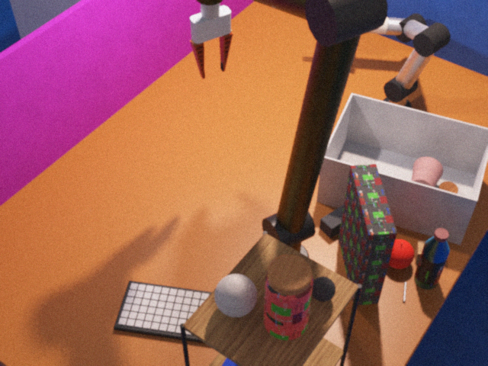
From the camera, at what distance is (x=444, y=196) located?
1.637 m

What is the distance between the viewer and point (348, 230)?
1621 mm

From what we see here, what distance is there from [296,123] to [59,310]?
86.5 centimetres

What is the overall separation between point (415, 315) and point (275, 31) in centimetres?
114.4

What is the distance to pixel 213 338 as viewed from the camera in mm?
1063

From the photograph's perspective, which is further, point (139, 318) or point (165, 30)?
point (165, 30)

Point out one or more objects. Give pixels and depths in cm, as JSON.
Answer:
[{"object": "ball", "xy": [235, 295], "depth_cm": 104.3}]

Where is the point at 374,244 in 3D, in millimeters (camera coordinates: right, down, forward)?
(271, 128, 1440)

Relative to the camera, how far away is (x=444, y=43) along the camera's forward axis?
5.909 ft

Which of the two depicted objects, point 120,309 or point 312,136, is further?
point 120,309

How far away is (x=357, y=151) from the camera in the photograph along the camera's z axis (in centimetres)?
195.1

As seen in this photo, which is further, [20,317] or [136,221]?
[136,221]

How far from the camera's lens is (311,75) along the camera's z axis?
1152 millimetres

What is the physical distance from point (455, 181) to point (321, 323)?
940 millimetres

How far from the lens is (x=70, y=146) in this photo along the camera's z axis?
1.956 meters

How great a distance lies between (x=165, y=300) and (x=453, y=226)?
72.3cm

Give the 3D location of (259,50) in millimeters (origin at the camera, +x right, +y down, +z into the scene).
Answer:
(51, -435, 2269)

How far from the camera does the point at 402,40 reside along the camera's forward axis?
211.2cm
